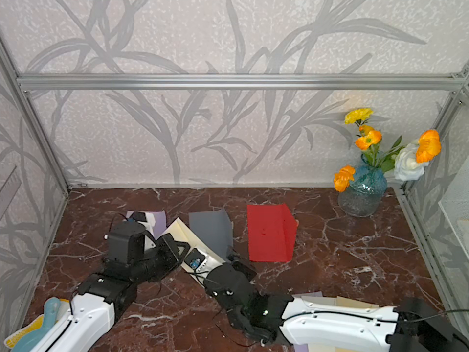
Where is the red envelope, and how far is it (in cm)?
(272, 228), 112.3 cm
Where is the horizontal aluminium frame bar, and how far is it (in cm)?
(27, 83), 95.0 cm
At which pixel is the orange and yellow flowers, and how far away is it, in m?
(408, 162), 0.829 m
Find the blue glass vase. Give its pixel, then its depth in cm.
(364, 195), 107.5 cm
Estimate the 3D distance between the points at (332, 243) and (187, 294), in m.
0.459
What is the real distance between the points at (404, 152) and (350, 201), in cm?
31.4
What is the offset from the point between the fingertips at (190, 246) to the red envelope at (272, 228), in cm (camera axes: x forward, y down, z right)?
29.9, -3.2, 23.1
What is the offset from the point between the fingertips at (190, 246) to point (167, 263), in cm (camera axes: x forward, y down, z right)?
-9.2, 2.5, -3.9
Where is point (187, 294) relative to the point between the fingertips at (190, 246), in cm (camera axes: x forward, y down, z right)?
15.3, 14.2, -2.2
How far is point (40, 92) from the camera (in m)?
0.998
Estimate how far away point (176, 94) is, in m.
1.013
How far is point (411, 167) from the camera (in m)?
0.833
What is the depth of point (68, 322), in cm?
51.9
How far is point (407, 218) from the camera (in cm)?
116.6
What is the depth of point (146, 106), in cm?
103.8
